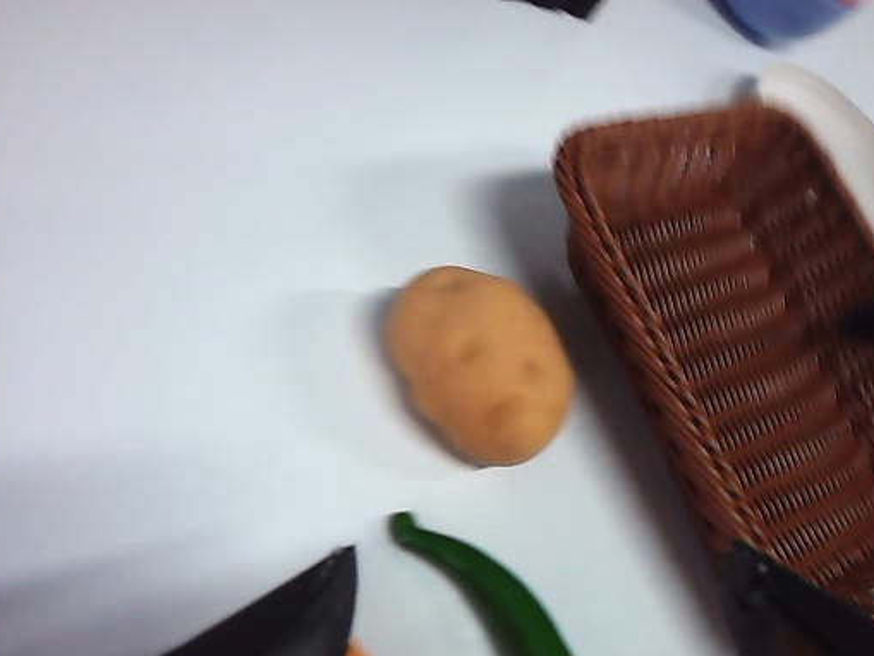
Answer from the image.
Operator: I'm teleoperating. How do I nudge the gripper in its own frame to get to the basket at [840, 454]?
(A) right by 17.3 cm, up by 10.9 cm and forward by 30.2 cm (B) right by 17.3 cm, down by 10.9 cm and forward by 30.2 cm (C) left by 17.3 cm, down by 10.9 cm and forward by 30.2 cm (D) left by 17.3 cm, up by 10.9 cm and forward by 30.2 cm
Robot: (B)
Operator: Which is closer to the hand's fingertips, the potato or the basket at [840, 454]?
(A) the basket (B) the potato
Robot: (B)
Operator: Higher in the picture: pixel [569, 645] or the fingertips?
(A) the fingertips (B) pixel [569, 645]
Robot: (A)
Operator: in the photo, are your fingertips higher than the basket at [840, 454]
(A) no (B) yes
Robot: (A)
